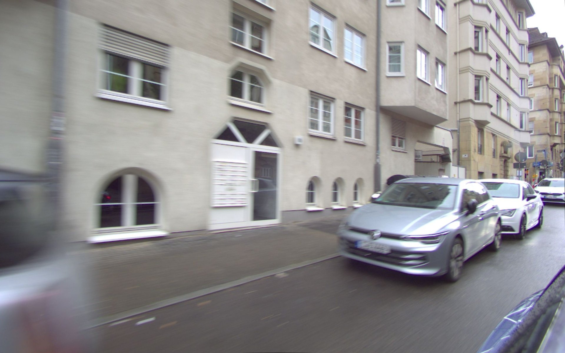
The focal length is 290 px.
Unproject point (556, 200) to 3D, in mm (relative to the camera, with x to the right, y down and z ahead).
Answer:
(14823, 1415, 15619)

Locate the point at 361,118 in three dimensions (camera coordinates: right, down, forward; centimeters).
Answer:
(308, -195, 1088)

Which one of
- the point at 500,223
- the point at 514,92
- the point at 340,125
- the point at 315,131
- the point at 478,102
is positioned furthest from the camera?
the point at 514,92

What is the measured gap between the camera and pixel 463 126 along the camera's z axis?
18.7m

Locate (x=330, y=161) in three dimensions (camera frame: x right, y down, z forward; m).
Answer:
(1.70, -0.36, 9.50)

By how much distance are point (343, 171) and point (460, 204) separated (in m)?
5.36

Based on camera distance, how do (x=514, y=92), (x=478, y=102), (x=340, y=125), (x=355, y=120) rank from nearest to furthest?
1. (x=340, y=125)
2. (x=355, y=120)
3. (x=478, y=102)
4. (x=514, y=92)

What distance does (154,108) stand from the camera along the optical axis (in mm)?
5940

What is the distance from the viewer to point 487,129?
20.3 meters

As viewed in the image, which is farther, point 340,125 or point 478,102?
point 478,102

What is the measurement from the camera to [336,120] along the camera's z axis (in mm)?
9733

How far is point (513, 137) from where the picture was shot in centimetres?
2534

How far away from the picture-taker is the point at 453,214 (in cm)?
436

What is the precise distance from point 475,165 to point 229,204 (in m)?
17.6

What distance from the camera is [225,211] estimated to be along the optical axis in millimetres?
7076

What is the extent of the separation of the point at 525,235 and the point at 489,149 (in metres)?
16.4

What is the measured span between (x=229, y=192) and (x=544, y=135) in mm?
49894

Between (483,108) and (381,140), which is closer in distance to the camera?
(381,140)

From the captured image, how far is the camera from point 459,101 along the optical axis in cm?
1894

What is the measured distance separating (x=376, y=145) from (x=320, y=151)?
3.28 m

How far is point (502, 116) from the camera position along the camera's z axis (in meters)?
23.1

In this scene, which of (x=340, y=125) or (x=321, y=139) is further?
(x=340, y=125)

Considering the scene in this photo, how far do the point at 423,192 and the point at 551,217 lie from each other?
26.0 ft
